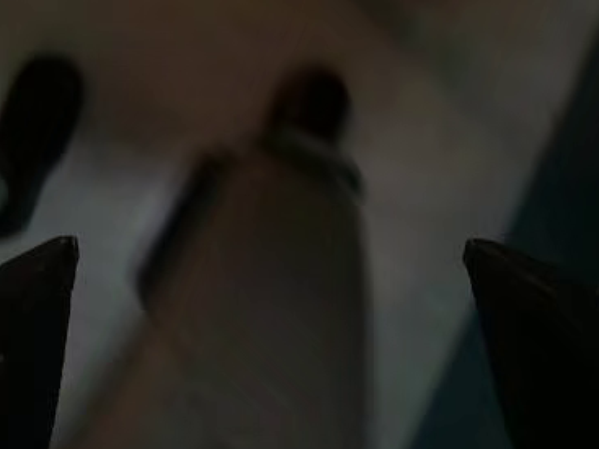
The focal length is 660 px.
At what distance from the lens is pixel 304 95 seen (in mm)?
581

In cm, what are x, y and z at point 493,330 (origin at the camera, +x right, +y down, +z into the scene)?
(2.9, 1.6, 10.8)

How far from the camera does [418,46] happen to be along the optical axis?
585mm

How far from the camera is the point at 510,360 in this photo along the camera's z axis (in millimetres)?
103

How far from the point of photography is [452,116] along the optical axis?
0.59 meters

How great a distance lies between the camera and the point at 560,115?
59.8cm

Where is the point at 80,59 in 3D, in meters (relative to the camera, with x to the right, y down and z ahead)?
(-0.200, -0.151, 0.578)

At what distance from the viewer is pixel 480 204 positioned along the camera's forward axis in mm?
598

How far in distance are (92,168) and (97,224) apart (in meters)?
0.05

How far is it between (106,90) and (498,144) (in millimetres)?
351

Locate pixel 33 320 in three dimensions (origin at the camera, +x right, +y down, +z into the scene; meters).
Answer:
(-0.035, 0.013, 0.085)

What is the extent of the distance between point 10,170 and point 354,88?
309mm

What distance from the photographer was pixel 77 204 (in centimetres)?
59.7

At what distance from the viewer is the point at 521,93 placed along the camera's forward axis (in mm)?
592

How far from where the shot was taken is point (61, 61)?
1.895 feet
